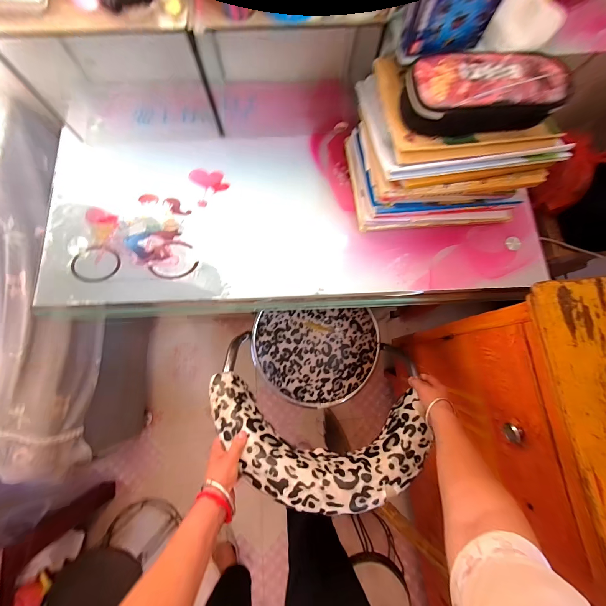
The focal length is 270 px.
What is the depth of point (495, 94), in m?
0.370
